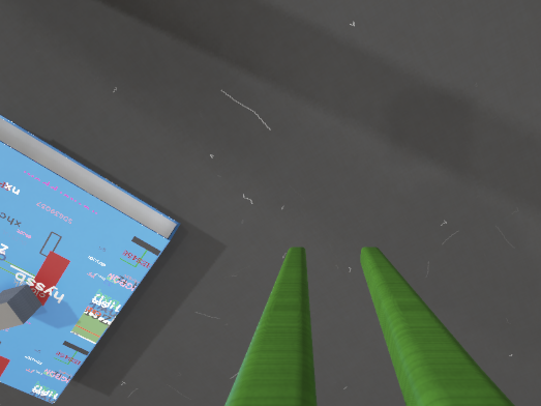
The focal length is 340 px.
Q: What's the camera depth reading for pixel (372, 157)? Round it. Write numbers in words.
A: eleven inches
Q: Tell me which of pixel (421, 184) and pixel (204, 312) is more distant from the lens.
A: pixel (204, 312)
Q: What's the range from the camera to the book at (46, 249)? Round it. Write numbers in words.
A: eleven inches
